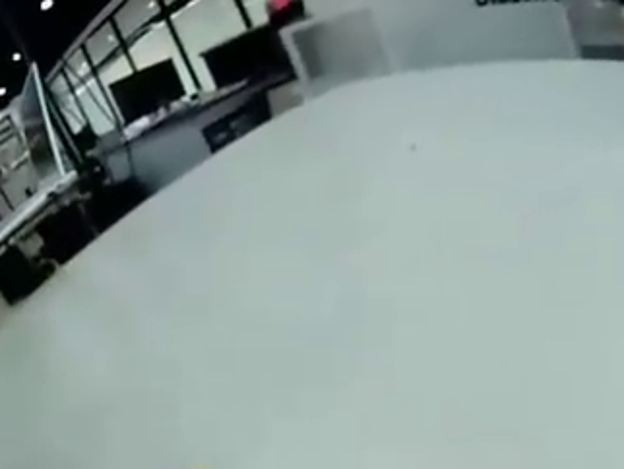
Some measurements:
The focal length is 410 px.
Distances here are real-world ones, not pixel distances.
The segment joining the point at (105, 206) and the point at (278, 301) has a length of 2.83 m.
The segment joining the point at (35, 92) and the point at (148, 169) has a length of 1.80 m.
The segment joining the point at (121, 62) and the point at (303, 278) has a length of 4.94 m.
The depth of the point at (181, 400) is 0.23 m.
Relative to the camera, the point at (148, 169) sits at a depth of 2.35 m.
Between the point at (278, 301) and the point at (105, 206), the more distant from the lens is the point at (105, 206).
Looking through the camera, the point at (35, 92) is about 0.62 m away.
